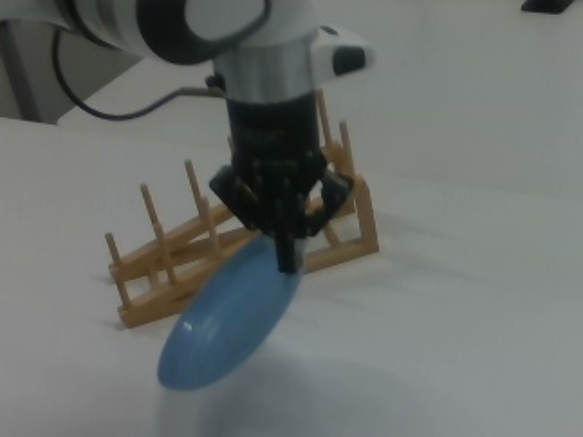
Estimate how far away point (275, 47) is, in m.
0.843
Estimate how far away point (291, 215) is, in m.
0.944
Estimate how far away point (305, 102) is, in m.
0.890
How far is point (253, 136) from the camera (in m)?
0.889
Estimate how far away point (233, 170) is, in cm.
94.5
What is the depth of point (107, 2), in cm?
76.5
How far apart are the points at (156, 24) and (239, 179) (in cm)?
23.1
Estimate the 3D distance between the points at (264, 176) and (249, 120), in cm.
6.6
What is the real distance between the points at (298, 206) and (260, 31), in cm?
17.8
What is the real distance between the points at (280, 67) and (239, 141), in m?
0.082
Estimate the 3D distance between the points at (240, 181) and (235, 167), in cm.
2.4
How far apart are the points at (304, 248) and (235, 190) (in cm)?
8.0
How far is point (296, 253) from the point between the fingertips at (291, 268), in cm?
2.4
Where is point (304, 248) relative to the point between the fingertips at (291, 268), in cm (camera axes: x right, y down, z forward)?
1.3, -1.8, -1.4
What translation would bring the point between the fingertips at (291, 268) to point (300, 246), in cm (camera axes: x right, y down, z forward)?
1.0, -2.0, -2.4
